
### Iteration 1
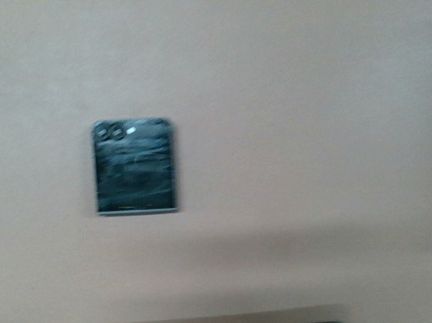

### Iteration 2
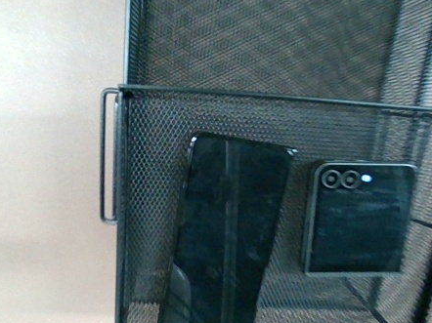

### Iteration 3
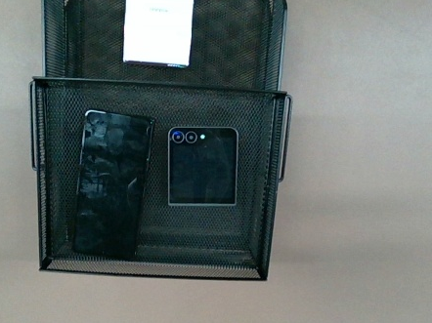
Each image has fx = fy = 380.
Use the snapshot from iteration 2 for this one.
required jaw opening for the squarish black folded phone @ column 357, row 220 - 0.073 m
